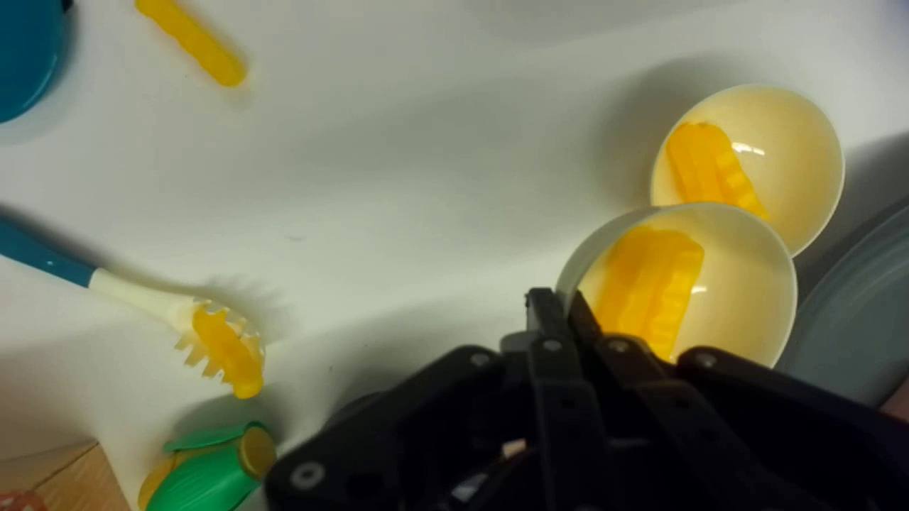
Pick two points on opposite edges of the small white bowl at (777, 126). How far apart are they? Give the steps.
Physical size ~ 7.3 cm
Edges: (716, 93), (833, 210)
Size in pixels = sqrt((833 - 716)**2 + (210 - 93)**2) = 165 px
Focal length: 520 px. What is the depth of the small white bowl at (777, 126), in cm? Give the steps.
Depth = focal length * physical size / size in pixels = 520 * 7.3 / 165 = 23.0 cm
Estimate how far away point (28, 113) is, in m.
0.247
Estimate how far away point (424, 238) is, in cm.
26.7
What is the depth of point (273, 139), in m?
0.252
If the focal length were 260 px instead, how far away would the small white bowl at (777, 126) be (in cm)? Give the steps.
Depth = focal length * physical size / size in pixels = 260 * 7.3 / 165 = 11.5 cm
